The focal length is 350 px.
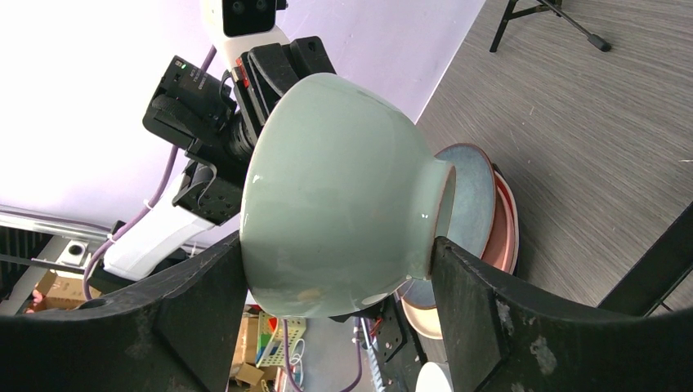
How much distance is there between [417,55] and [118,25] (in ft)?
1.742

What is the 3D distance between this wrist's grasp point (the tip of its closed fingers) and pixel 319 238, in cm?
2.8

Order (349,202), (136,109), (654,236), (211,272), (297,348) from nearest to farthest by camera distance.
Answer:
(211,272) → (349,202) → (654,236) → (136,109) → (297,348)

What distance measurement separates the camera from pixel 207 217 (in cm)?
38.4

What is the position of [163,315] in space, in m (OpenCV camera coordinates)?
(-0.040, 0.025, 0.075)

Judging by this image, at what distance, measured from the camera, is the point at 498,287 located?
87 millimetres

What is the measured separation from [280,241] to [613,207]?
1.084ft

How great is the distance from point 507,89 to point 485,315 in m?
0.473

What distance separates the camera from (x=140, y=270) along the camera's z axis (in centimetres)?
45.4

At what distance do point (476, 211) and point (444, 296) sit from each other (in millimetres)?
283

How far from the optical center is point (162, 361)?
75 mm

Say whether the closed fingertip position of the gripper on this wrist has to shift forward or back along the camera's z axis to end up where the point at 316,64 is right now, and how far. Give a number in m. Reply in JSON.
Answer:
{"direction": "forward", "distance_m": 0.101}

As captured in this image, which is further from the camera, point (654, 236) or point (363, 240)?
point (654, 236)

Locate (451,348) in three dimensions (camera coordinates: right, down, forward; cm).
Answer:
(3.4, 5.0, 11.6)

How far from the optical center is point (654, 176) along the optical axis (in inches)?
11.61

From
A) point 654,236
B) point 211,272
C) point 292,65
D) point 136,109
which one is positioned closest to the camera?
point 211,272

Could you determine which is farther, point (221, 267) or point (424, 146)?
point (424, 146)

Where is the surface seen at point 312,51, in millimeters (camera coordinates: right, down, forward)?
(-26, -106, 255)

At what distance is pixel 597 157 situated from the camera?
0.345 m

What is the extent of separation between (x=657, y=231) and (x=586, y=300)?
3.26 inches

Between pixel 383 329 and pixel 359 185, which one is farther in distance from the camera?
pixel 383 329

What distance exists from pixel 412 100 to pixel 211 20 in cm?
54.2

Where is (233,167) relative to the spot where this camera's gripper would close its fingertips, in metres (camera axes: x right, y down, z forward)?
(-0.109, -0.046, 0.195)

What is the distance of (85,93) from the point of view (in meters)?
0.642

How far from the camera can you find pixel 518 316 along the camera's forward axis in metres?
0.070

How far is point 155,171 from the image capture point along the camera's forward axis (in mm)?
753

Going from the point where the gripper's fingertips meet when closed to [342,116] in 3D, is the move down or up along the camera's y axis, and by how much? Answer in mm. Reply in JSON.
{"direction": "up", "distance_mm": 47}
